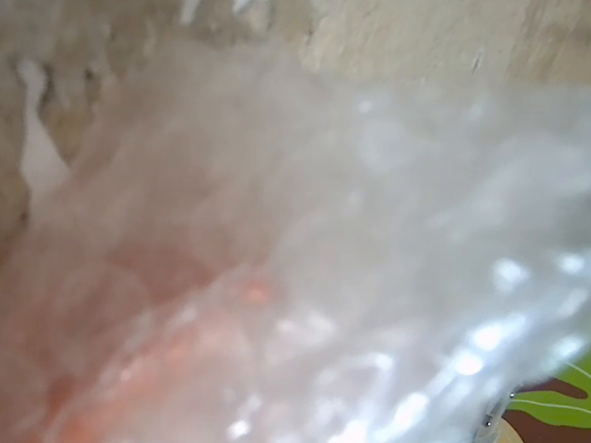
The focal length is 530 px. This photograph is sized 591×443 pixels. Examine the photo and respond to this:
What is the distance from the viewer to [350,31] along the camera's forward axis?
10.7 cm

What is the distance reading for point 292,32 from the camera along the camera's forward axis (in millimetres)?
91

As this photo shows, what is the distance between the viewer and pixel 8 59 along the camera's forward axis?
49 millimetres

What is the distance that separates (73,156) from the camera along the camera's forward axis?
2.34 inches

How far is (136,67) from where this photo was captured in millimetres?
64

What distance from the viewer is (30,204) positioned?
56 millimetres

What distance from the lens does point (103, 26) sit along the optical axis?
0.191ft

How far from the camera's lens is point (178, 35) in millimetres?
69

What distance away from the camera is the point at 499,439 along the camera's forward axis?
76.5 centimetres

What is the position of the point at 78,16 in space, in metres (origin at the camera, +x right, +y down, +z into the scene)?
(-0.023, -0.021, 0.055)
